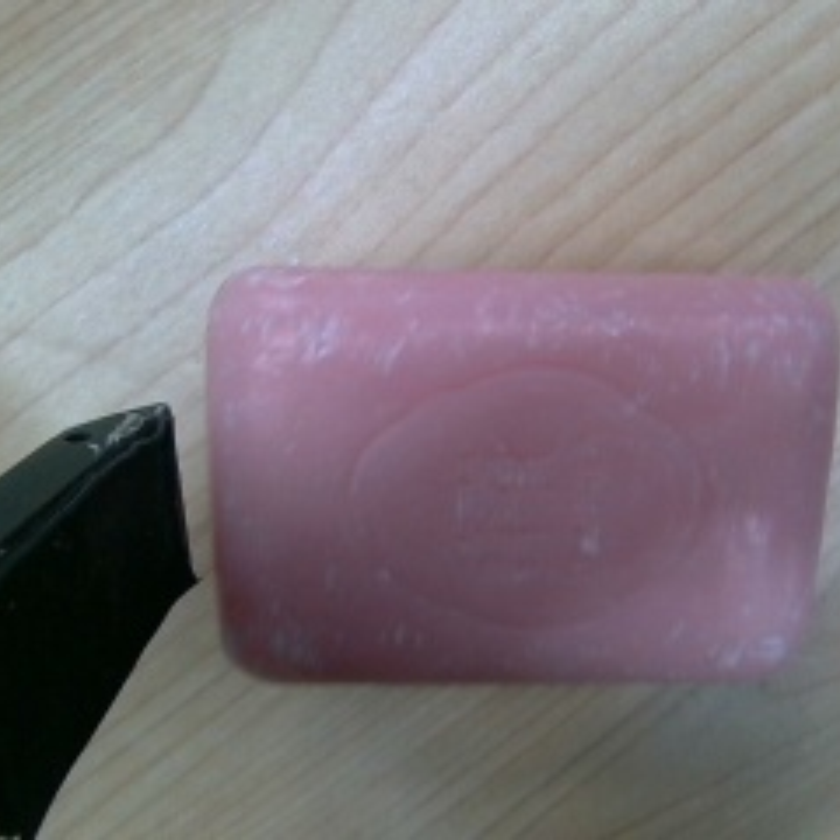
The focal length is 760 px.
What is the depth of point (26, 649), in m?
0.06
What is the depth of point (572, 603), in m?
0.09
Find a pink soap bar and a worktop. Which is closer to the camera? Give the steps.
Pink soap bar: pixel (526, 474), depth: about 8.8 cm
Worktop: pixel (789, 159), depth: about 11.3 cm
Compare the depths: 8.8 < 11.3
Closer: pink soap bar
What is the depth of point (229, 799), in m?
0.13
